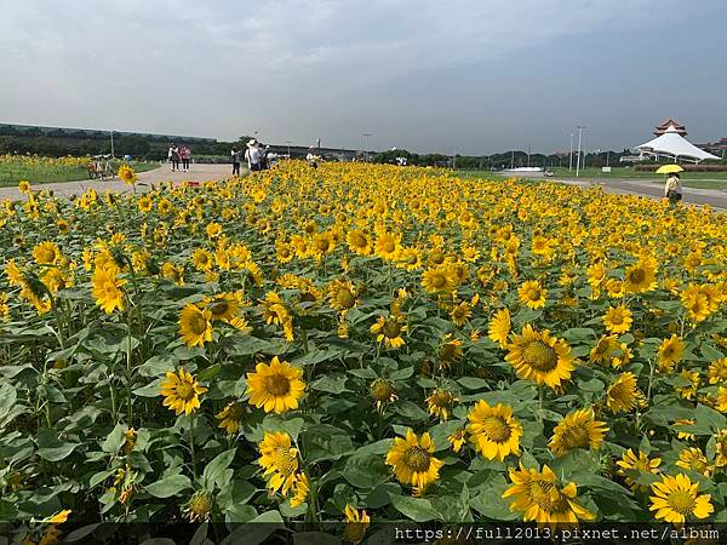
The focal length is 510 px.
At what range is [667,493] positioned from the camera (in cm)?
117

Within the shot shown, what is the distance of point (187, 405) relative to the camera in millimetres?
1432

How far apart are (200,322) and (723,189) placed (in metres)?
24.3

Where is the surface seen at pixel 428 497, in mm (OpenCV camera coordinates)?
(153, 529, 1204)

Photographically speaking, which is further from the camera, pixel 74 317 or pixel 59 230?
pixel 59 230

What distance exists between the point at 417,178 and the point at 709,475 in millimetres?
11058

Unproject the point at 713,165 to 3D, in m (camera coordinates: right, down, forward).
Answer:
(33.01, -10.13, 48.28)

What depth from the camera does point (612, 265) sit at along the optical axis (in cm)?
313

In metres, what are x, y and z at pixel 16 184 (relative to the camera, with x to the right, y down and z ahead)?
(-9.21, -2.33, 13.56)

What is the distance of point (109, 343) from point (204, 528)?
905 millimetres

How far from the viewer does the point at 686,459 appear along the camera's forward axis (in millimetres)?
1316

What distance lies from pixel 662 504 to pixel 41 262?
2.68 m

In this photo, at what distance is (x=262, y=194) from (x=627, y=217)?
4017 millimetres

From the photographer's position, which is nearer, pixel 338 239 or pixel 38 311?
pixel 38 311

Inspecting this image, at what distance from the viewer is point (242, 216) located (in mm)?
5125

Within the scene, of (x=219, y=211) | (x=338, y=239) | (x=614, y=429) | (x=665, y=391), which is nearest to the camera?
(x=614, y=429)

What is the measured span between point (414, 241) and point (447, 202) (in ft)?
7.61

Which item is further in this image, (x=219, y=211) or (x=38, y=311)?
(x=219, y=211)

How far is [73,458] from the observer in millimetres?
1604

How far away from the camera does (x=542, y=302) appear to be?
2.42 metres

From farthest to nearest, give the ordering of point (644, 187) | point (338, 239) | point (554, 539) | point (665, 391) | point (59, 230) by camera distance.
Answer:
point (644, 187) > point (59, 230) > point (338, 239) > point (665, 391) > point (554, 539)

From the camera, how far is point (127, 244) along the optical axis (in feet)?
11.0

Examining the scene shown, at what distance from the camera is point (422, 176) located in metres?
13.5
